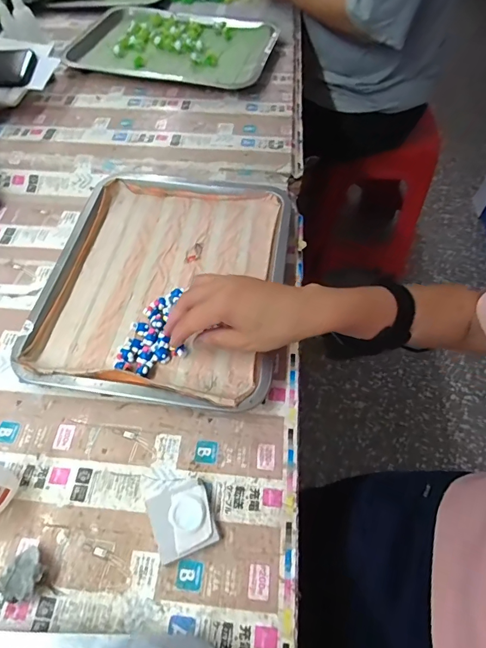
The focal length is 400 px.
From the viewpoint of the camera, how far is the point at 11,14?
2.150 ft

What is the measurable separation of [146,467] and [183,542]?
73 millimetres

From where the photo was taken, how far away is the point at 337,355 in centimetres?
43.6

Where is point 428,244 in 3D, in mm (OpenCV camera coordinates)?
(610, -264, 1314)

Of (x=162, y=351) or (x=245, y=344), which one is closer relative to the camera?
(x=245, y=344)

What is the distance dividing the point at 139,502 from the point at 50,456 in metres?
0.094

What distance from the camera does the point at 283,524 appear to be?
0.336 meters

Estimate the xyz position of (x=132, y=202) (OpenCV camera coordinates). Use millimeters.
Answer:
(-150, -166, 536)

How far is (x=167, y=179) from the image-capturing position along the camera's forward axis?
1.753ft

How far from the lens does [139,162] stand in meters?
0.542

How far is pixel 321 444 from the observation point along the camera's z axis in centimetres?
103.7

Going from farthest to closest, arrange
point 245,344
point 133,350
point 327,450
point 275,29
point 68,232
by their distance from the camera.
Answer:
1. point 327,450
2. point 275,29
3. point 68,232
4. point 133,350
5. point 245,344

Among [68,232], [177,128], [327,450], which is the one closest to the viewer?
[68,232]

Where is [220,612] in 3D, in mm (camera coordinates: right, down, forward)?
(-17, 216, 303)

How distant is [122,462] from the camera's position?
1.184 ft

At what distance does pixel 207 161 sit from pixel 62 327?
293 mm

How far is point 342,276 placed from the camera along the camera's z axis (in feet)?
4.211

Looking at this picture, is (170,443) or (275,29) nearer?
(170,443)

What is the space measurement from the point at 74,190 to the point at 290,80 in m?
0.383

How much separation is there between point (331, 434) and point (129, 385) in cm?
79.5

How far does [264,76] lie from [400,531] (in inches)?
26.05

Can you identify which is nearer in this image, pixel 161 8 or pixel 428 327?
pixel 428 327

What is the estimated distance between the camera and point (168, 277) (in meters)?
0.470
